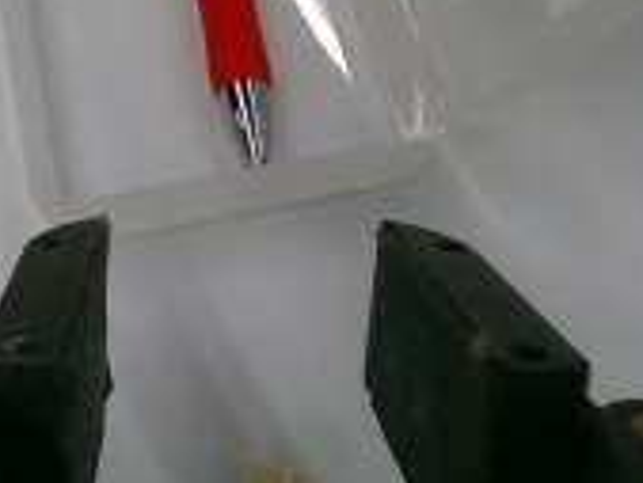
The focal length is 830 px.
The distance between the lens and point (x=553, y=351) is 7.7cm.
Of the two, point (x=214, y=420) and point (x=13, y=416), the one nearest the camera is point (x=13, y=416).
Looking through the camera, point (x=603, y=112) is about 17.3cm away.
